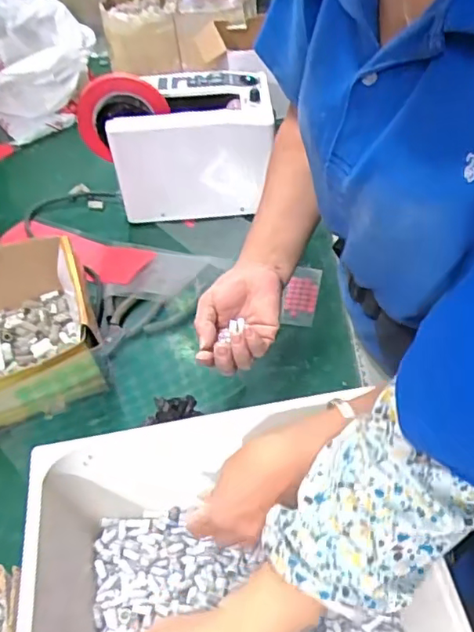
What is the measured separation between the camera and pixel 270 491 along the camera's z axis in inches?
15.75

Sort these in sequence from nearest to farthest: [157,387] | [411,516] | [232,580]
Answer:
[411,516]
[232,580]
[157,387]

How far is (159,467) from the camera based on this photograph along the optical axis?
0.493m

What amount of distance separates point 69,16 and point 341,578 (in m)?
1.051

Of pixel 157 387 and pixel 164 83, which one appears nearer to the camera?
pixel 157 387

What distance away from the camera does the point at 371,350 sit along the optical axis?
0.600 meters

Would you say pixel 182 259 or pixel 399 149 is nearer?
pixel 399 149

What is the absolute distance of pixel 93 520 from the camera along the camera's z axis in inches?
20.03

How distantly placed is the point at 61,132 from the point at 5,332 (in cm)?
48.6

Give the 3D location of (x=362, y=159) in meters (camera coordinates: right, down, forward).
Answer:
(0.093, -0.115, 0.438)

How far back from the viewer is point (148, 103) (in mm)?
779

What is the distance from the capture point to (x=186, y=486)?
0.508 m

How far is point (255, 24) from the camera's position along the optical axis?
1048 mm

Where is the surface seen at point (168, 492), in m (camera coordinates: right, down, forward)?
(-0.061, 0.158, 0.510)

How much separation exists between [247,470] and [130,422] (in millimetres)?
194

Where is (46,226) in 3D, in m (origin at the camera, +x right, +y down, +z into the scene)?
(-0.271, -0.126, 0.858)

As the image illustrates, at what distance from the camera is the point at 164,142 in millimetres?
767

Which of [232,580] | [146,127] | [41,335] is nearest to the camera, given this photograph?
[232,580]

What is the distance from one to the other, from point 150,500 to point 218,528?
123 millimetres

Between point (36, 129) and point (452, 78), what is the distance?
0.869 meters

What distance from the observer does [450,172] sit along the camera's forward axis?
14.90 inches

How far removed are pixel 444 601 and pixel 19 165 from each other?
3.003 ft

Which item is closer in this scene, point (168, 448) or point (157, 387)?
point (168, 448)
